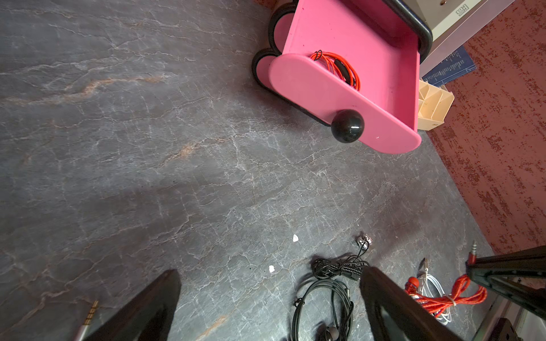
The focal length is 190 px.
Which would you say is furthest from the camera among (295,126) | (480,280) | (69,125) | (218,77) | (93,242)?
(295,126)

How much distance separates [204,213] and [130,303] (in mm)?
141

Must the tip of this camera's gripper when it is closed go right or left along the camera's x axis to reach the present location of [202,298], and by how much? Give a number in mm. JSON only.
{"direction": "left", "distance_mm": 64}

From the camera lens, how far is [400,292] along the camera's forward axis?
2.91 inches

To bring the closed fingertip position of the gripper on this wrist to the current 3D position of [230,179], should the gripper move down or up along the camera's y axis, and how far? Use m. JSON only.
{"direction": "up", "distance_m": 0.038}

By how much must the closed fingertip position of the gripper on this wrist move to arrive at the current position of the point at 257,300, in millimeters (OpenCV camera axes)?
(-14, 78, 105)

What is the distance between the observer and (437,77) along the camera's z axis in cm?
50.8

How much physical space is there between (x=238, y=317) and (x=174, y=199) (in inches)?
5.01

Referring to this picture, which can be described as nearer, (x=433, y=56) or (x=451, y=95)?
(x=433, y=56)

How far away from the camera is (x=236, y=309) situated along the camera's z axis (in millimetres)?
189

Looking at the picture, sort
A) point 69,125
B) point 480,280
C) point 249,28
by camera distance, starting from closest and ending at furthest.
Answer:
point 69,125
point 480,280
point 249,28

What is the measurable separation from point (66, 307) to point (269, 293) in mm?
166

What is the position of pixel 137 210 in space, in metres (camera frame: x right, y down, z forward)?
(-0.127, 0.037, 0.182)

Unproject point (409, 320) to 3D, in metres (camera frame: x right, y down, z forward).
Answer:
(0.046, 0.048, 0.064)

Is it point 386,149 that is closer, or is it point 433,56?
point 386,149

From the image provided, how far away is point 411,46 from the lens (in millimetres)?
255

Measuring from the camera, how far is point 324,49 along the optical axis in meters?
0.22

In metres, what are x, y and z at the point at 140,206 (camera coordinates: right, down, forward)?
(-0.126, 0.034, 0.185)

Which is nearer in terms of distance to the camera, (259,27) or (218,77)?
(218,77)

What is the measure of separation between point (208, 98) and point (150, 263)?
0.20 metres

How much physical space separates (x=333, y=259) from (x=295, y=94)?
20.9cm

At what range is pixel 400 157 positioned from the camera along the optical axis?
47.0cm

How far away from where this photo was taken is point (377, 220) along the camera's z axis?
0.34 metres

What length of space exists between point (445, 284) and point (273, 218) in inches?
14.66

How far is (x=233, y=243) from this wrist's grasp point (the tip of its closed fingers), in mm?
126

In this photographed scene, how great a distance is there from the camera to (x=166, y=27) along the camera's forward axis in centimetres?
28.4

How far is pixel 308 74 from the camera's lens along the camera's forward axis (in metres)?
0.16
